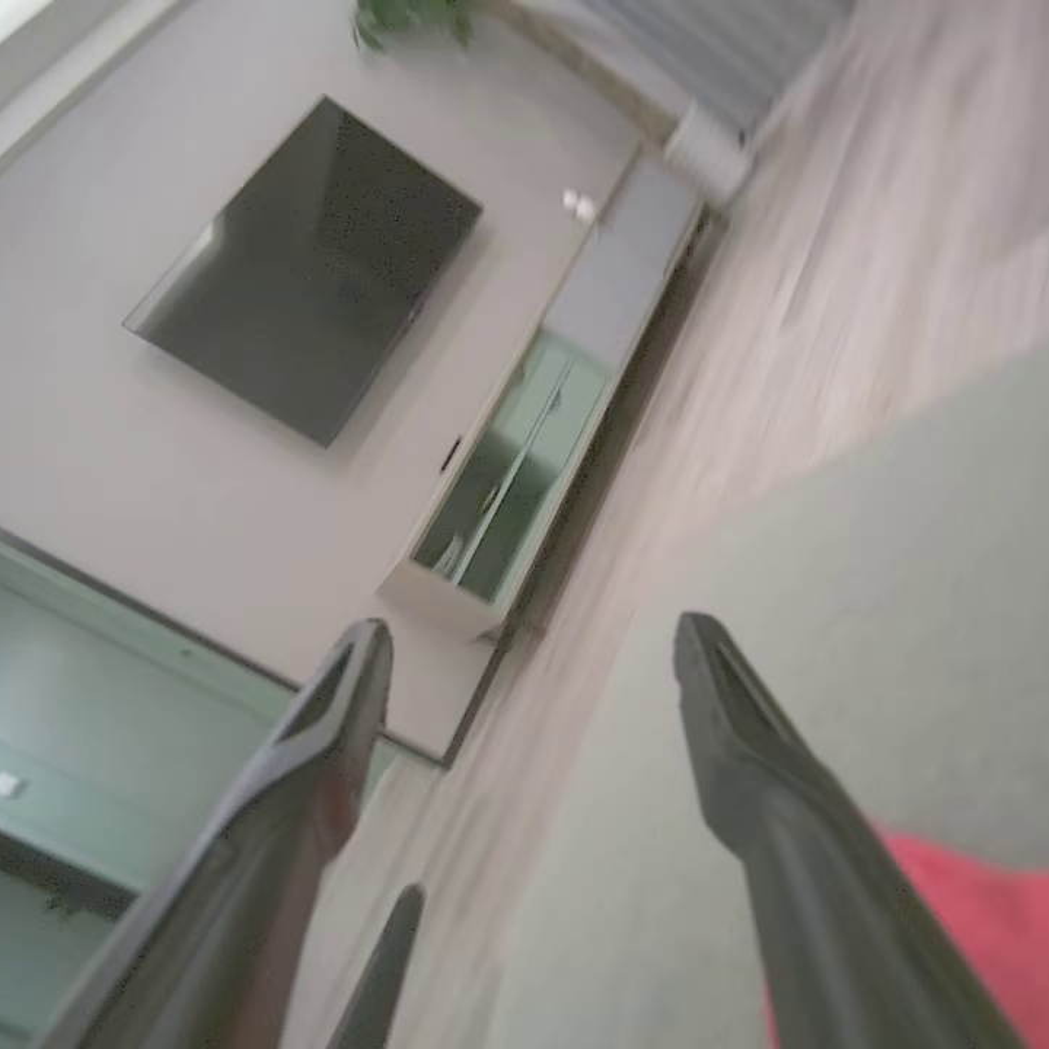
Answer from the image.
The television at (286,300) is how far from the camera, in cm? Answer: about 247 centimeters
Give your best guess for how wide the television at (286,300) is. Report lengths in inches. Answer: about 29 inches
